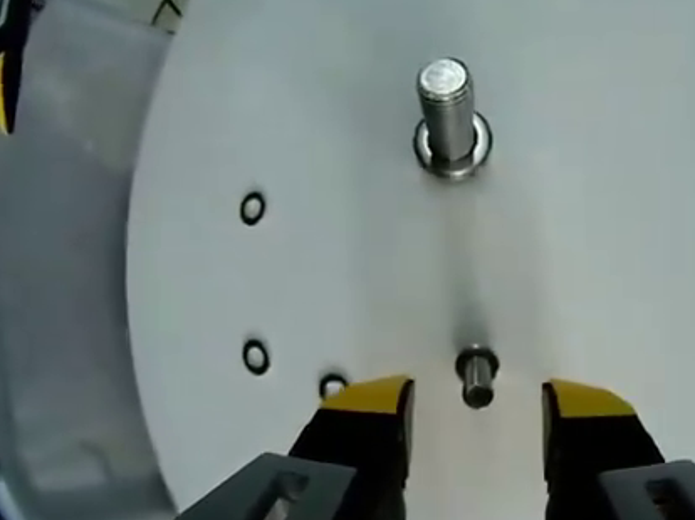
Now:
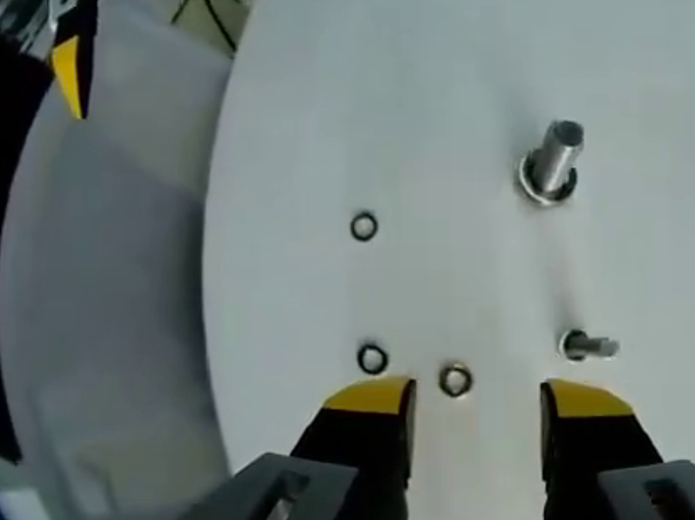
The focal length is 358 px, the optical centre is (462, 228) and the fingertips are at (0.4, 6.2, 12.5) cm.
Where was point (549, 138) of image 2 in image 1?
[421, 95]
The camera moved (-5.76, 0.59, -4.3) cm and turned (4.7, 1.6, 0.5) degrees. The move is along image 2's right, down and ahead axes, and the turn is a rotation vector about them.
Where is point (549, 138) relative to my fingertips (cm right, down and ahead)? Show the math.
In image 1: (421, 95)
Lens distortion: small
Without the rotation = (421, 95) rotated by (-4.7, -1.6, -0.5) degrees = (411, 127)
Disparity in x = 411 - 549 = -138 px
Pixels from centre = 411 - 462 = -51 px
Depth = (focal length * move right - pixels from centre * move ahead) / disparity = (358 * (-5.76) - (-51) * (-4.3)) / (-138) = (-2062.08 - 219.3) / (-138) = -2281.38 / (-138) = 16.5 cm
Right of the camera ≈ 4.2 cm
Down from the camera ≈ -4.4 cm
From the fingertips = (right, down, depth) - fingertips = (4.2, -4.4, 16.5) - (0.4, 6.2, 12.5) = (3.8, -10.6, 4.0) cm
Between the fingers? no
